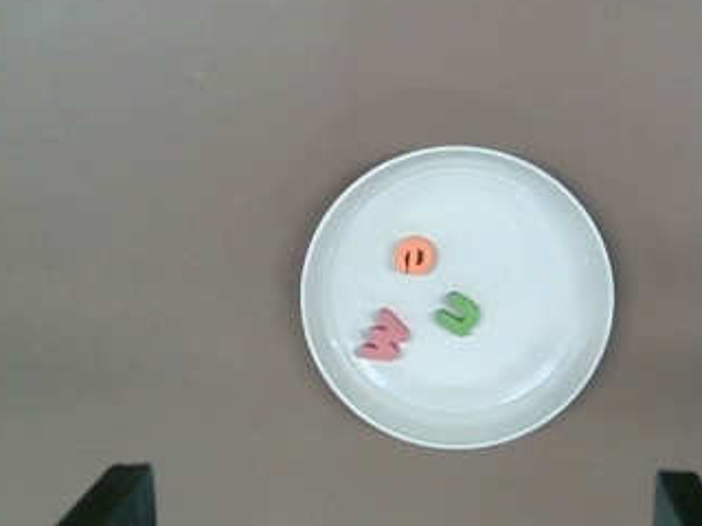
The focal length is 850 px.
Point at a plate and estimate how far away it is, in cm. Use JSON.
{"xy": [455, 248], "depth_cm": 55.2}
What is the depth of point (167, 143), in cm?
54.7
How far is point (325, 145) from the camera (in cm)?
54.7
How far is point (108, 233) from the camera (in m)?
0.556
